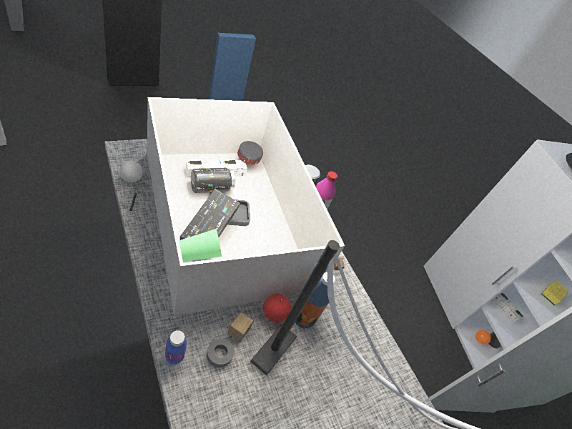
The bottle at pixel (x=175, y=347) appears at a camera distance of 3 feet.
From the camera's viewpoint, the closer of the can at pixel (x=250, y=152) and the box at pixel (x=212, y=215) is the box.
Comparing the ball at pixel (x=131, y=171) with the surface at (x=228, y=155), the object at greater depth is the surface at (x=228, y=155).
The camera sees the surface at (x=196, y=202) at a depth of 4 feet.
